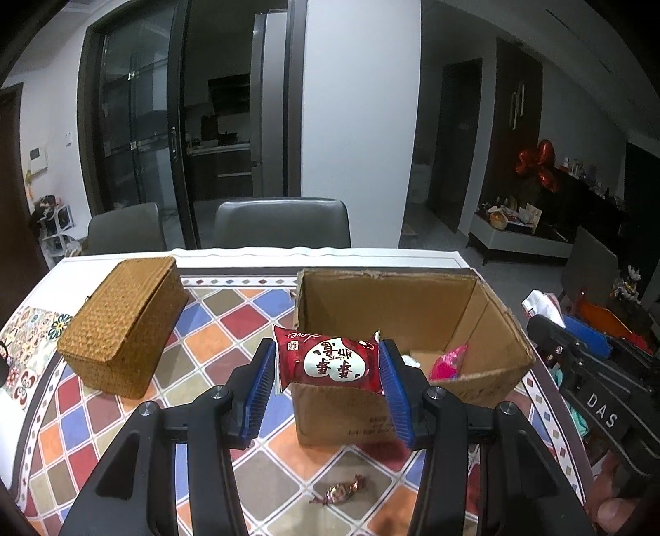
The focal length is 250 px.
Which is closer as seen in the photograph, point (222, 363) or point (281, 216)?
point (222, 363)

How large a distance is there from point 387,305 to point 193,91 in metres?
3.697

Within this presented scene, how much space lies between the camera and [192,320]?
0.404 meters

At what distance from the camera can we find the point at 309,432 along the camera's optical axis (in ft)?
0.703

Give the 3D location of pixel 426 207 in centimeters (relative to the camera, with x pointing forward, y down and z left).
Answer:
(326.5, -102.1, -139.1)

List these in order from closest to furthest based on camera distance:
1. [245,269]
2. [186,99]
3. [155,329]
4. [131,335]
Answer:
[131,335]
[155,329]
[245,269]
[186,99]

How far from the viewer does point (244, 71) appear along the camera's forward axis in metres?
2.231

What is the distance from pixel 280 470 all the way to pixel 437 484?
257 mm

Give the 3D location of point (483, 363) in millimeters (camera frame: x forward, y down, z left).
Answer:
(259, 103, -194)

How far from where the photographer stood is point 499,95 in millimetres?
1411

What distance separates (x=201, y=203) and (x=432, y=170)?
3142mm

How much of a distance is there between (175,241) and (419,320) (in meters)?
1.698

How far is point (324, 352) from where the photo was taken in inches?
4.18

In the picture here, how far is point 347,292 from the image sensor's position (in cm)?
29.1

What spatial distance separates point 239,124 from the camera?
9.170 ft

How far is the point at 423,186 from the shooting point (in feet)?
10.349

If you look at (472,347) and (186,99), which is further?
(186,99)

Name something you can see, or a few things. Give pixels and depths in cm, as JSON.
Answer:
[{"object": "white heart", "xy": [330, 361], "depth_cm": 10.4}, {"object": "patterned tablecloth", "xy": [231, 322], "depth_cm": 41.0}, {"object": "brown wrapped candy", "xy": [340, 491], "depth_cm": 19.2}, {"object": "open cardboard box", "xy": [396, 297], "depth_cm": 29.6}, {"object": "woven lidded basket", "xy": [124, 322], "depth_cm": 26.5}, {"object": "pink wrapper", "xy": [448, 363], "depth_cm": 28.4}]
